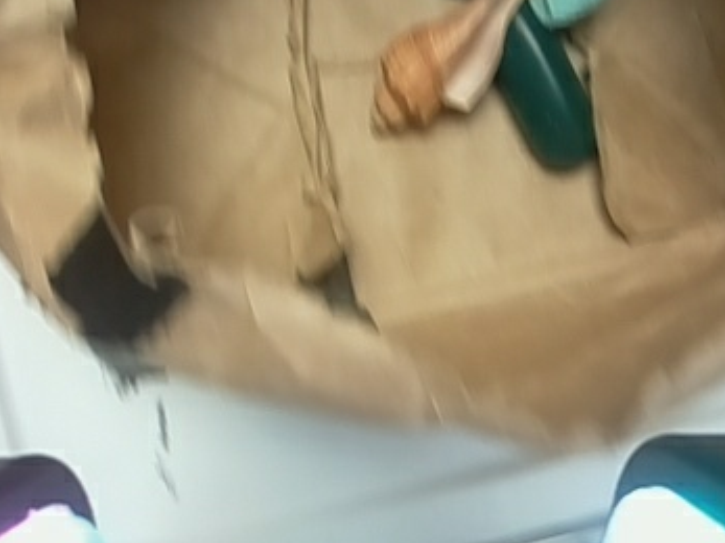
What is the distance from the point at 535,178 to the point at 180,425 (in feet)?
0.542

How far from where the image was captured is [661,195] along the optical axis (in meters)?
0.260

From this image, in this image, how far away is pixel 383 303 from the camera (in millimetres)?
261

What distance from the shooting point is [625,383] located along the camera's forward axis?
143 millimetres

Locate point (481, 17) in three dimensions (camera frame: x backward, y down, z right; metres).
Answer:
(-0.241, -0.089, 0.042)

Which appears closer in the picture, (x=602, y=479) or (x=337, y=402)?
(x=337, y=402)

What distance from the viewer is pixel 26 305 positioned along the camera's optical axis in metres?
0.261

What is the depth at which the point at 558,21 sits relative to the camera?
9.59 inches

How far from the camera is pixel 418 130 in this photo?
0.262m

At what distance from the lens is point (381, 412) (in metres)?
0.143

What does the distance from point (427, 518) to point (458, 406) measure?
14.5 centimetres

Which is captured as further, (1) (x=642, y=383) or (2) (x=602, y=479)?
(2) (x=602, y=479)

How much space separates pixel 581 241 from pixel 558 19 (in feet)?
0.268

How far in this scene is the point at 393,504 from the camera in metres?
0.264

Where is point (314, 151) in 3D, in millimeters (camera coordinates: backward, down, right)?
(-259, -45, -18)

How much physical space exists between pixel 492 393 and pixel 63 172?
10.3cm

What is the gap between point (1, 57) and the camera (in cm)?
15.9

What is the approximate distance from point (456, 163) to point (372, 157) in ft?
0.104

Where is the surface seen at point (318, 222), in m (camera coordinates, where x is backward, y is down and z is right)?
(-0.256, -0.018, -0.016)

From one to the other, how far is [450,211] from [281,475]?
11.9cm
